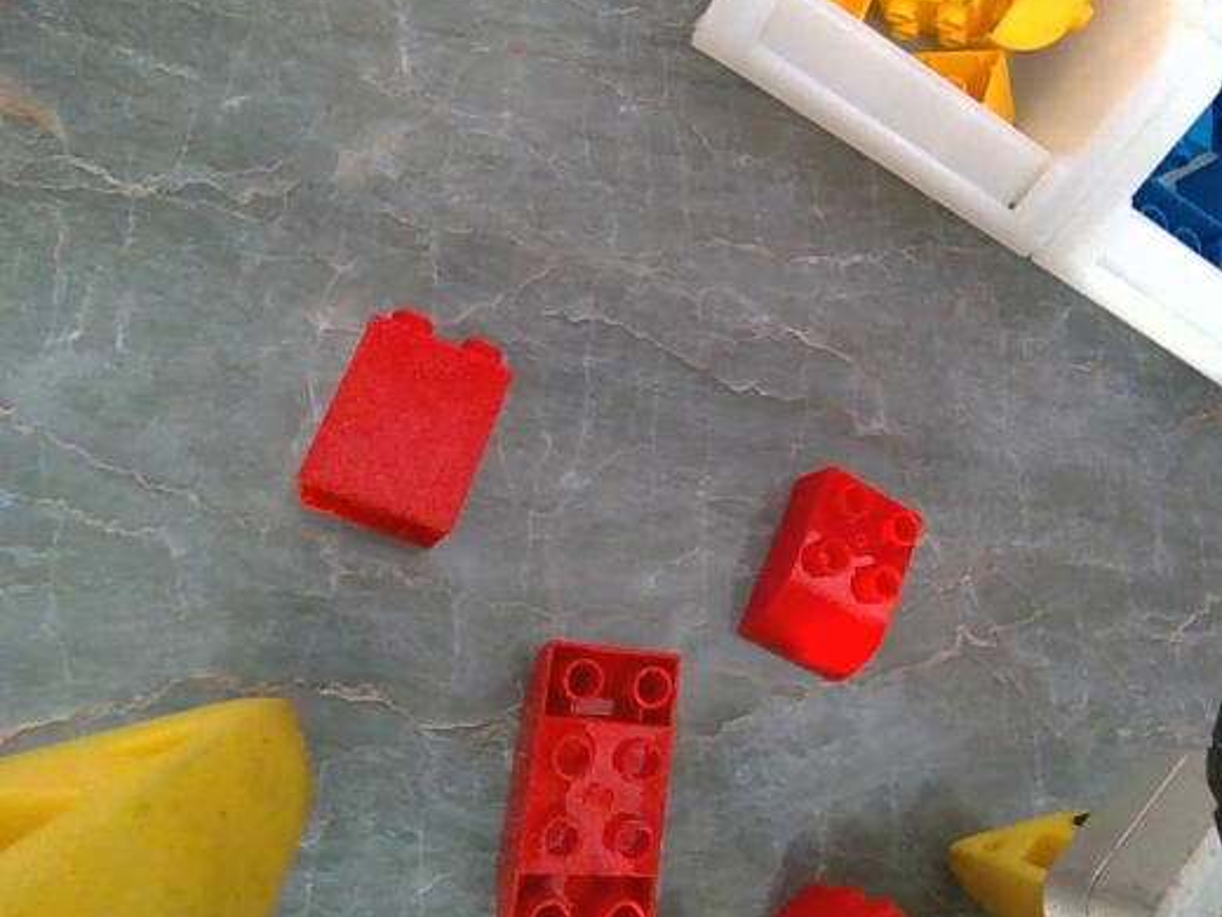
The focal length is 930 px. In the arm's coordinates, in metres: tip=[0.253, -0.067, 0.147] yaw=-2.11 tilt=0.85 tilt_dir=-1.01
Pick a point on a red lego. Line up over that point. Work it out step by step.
Red lego: at (400, 443)
Where the gripper would land: (487, 700)
Gap right in the picture ≈ -0.027 m
Gap up in the picture ≈ 0.051 m
Picture right, in the arm's axes = (cos(yaw), sin(yaw)) = (cos(-2.11), sin(-2.11)) = (-0.513, -0.858)
Picture up, in the arm's axes = (-sin(yaw), cos(yaw)) = (0.858, -0.513)
Move = gap right · picture right + gap up · picture up = -0.027 · (-0.513, -0.858) + 0.051 · (0.858, -0.513) = (0.058, -0.003) m
New position = tip + move = (0.253, -0.067) + (0.058, -0.003) = (0.311, -0.070) m
Length of the move = √(0.058² + (-0.003)²) = 0.058 m
Lined up before moving (within 0.02 m)? 0.058 ≥ 0.02, so no
